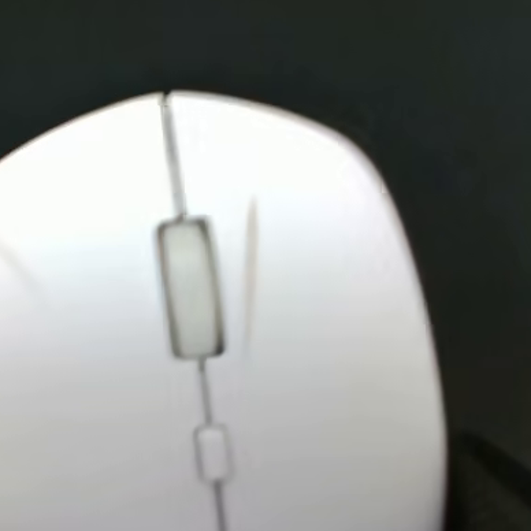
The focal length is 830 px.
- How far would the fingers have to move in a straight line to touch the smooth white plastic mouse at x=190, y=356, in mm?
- 38 millimeters
